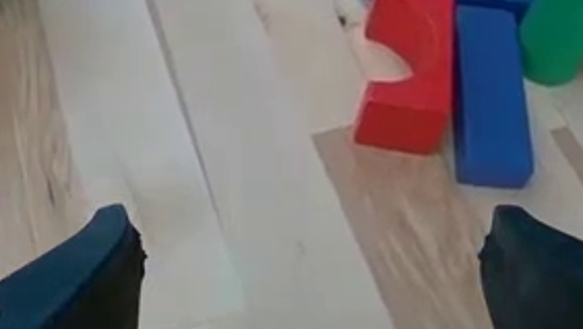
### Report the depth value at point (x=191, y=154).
24.7 centimetres

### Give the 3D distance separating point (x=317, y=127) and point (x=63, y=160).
9.6 centimetres

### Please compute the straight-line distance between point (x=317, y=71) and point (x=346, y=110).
2.1 centimetres

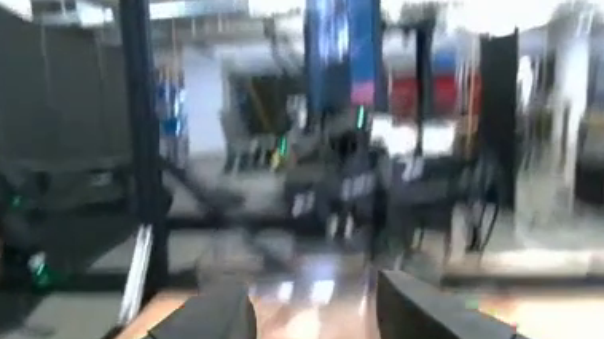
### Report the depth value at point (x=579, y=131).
414.3 centimetres

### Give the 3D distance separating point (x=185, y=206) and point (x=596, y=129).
405.0 centimetres

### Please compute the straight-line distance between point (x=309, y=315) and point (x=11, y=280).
52.0 centimetres

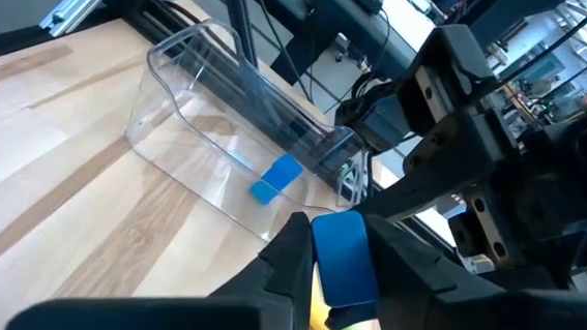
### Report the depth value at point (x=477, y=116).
14.1 centimetres

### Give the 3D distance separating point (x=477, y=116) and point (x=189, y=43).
39.5 centimetres

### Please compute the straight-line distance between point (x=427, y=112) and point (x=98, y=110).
33.2 centimetres

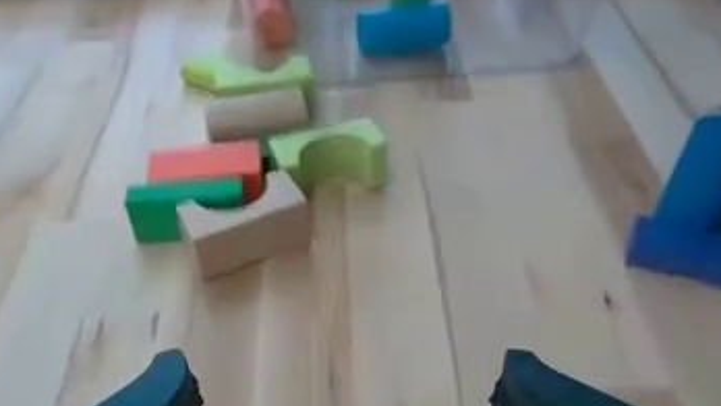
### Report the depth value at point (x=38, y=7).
57.8 centimetres

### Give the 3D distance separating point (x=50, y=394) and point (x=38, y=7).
42.2 centimetres

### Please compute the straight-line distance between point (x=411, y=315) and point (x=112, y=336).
14.2 centimetres

